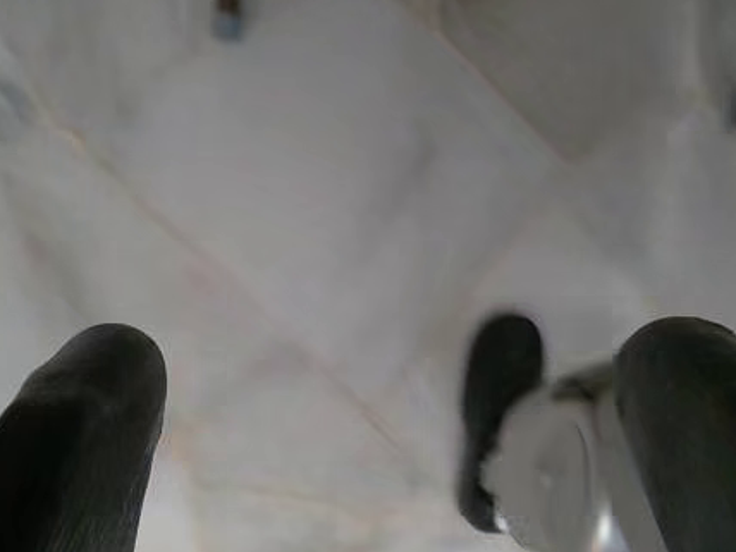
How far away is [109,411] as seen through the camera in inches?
3.14

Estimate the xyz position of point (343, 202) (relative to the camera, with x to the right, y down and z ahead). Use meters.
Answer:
(-0.023, -0.064, 0.618)

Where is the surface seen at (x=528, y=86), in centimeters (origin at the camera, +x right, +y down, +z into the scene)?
(14.1, -16.6, 62.8)

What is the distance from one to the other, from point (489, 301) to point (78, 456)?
56.5 centimetres

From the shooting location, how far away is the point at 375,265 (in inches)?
24.33

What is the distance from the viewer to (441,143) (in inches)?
24.35

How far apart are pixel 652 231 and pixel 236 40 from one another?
0.402 metres

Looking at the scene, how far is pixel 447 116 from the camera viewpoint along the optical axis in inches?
24.34

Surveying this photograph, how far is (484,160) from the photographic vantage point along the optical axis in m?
0.619

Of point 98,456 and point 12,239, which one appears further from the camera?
point 12,239

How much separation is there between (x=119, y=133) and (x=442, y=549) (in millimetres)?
472

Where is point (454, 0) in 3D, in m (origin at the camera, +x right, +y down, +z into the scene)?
(0.077, -0.244, 0.638)

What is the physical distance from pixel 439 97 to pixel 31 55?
1.193 ft

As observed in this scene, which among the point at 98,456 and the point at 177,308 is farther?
the point at 177,308

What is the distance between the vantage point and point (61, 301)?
24.30 inches

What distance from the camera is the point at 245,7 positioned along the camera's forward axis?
62.2 centimetres

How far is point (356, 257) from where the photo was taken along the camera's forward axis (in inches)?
24.32

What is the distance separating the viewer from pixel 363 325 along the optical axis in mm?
617

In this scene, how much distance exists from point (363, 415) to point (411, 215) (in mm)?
182

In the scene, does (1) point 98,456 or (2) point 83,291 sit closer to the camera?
(1) point 98,456

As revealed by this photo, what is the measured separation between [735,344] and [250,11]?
60.2 cm
